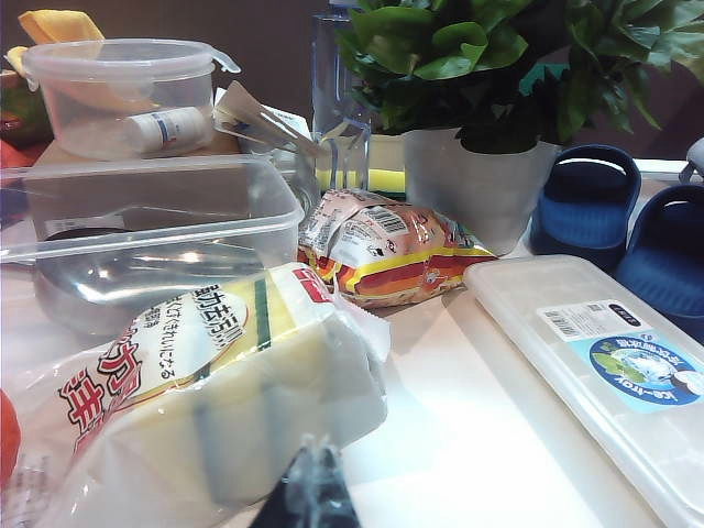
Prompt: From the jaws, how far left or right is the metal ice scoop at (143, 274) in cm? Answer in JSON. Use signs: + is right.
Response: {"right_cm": -13}

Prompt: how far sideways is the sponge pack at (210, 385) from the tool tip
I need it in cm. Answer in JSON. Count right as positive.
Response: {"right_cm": -6}

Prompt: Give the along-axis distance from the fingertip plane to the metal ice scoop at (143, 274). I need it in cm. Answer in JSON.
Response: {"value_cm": 19}

